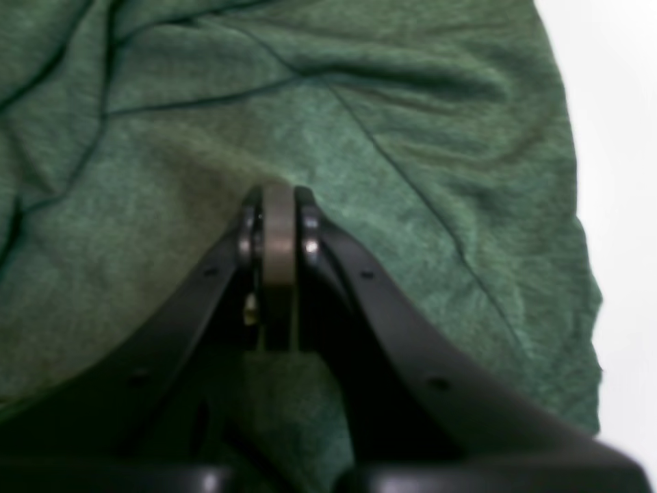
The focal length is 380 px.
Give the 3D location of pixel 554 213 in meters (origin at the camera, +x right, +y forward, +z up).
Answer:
(0.076, 0.136, 0.011)

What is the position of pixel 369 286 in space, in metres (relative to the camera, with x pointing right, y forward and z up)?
(0.008, 0.079, -0.008)

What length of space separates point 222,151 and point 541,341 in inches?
4.84

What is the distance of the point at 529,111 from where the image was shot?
0.447 feet

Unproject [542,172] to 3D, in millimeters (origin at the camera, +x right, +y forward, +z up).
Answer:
(71, 134, 25)

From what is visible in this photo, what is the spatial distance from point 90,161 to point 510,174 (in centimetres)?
14.1

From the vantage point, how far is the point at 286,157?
0.125m

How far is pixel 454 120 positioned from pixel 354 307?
88 mm

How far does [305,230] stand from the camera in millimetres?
96

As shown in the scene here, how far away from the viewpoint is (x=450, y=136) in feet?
0.436

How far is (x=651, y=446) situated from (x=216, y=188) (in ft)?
0.642

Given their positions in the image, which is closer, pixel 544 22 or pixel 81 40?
pixel 81 40

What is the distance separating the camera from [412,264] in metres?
0.129

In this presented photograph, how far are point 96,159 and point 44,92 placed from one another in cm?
2.6

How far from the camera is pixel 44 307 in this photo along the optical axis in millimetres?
113

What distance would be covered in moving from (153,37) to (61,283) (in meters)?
0.087

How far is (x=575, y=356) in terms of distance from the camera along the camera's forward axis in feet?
0.438

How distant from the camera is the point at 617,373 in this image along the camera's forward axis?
15.8 centimetres

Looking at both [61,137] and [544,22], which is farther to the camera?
[544,22]

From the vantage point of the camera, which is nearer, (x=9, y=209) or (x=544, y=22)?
(x=9, y=209)

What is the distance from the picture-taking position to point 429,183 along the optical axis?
0.131m
